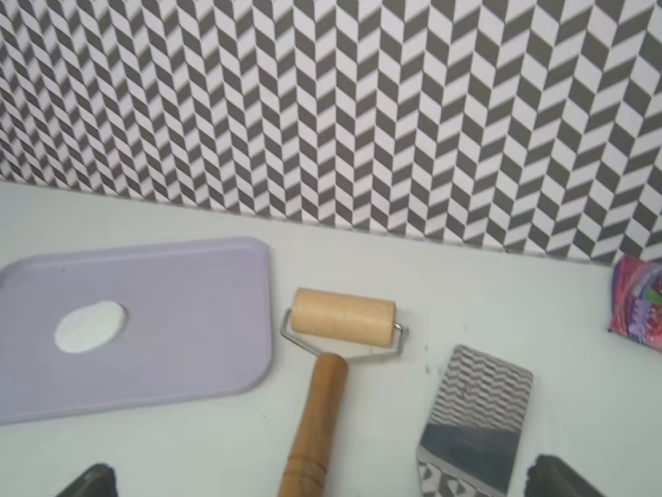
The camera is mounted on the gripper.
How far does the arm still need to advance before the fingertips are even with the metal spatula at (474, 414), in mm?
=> 163 millimetres.
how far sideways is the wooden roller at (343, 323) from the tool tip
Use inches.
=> Right by 1.9 inches.
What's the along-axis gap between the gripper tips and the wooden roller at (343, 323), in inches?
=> 9.1 inches.
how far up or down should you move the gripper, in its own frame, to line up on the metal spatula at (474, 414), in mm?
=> Down by 166 millimetres.
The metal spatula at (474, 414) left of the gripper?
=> No.
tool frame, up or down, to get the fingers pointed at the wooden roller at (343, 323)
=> Down.
